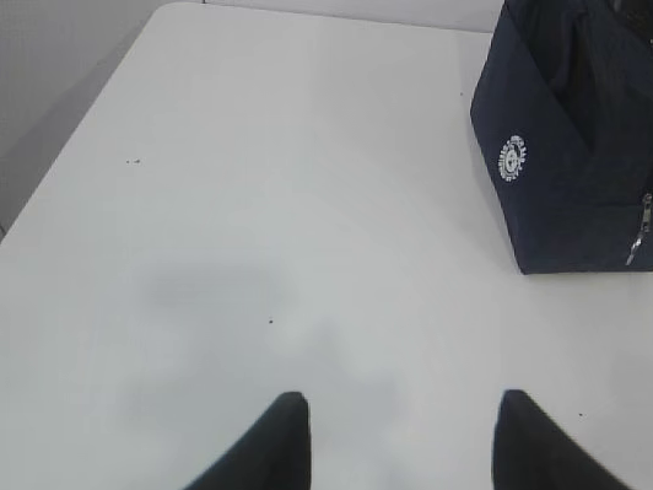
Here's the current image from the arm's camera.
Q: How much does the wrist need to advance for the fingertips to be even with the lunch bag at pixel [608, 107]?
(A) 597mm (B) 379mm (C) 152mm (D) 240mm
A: D
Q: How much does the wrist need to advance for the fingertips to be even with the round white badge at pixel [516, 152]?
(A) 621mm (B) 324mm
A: B
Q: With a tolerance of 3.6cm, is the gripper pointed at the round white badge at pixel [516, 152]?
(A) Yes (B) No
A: B
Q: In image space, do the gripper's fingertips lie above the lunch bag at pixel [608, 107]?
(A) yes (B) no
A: B
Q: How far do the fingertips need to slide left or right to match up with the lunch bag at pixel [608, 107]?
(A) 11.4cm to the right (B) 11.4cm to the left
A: A
